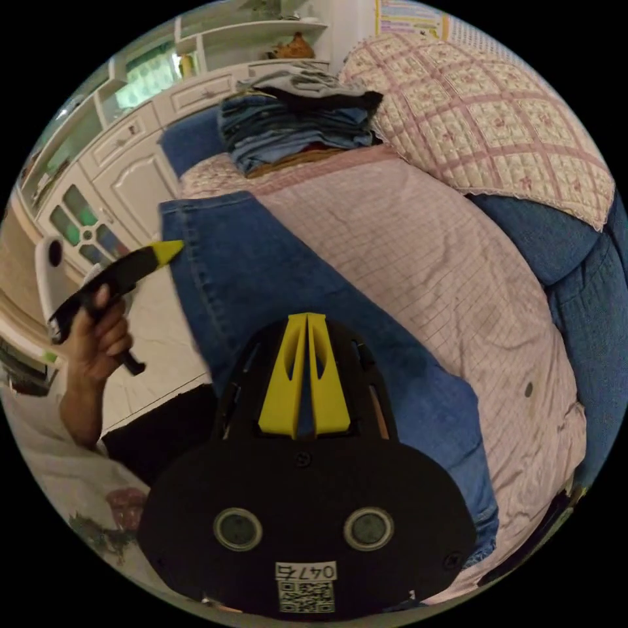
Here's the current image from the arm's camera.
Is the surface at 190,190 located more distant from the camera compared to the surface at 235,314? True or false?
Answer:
True
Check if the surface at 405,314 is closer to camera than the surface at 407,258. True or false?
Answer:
True
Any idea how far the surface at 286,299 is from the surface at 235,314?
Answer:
My estimate is 10.9 centimetres.
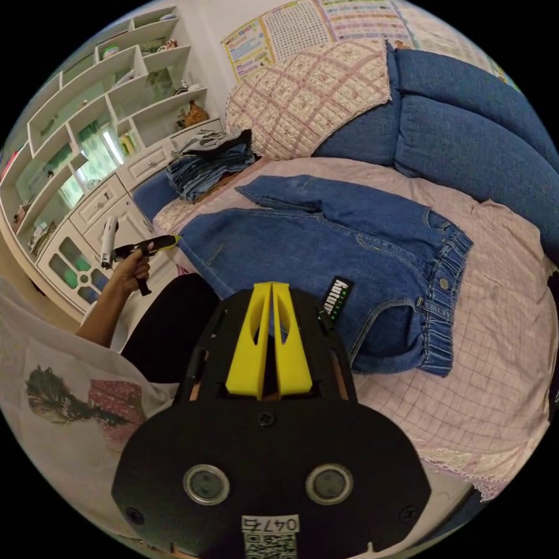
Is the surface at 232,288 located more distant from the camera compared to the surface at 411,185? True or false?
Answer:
False
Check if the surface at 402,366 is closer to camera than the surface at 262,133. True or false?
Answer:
True
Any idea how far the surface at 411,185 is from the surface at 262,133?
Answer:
My estimate is 115.6 centimetres.
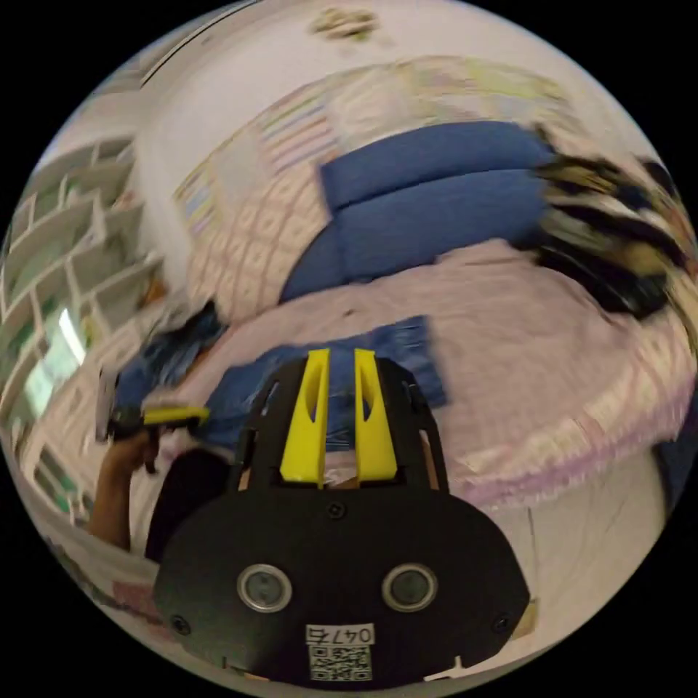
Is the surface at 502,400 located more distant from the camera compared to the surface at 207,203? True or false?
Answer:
False
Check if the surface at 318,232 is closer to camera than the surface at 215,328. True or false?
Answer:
True
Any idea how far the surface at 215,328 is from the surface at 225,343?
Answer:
My estimate is 22.7 centimetres.
